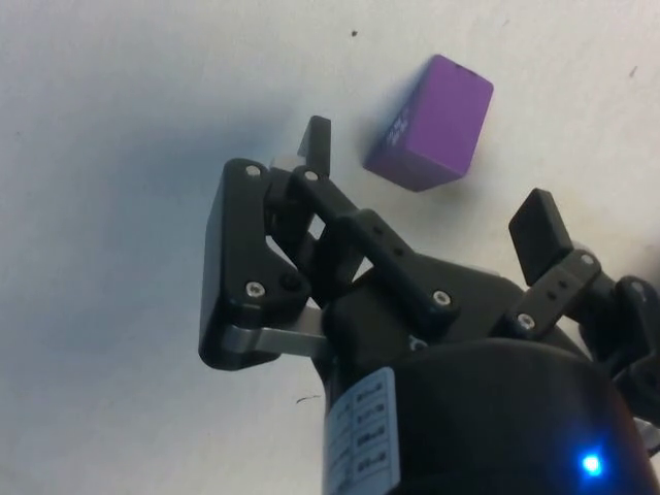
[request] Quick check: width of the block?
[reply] roughly 1.4 inches
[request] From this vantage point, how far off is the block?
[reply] roughly 9.5 inches
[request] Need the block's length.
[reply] roughly 2.2 inches
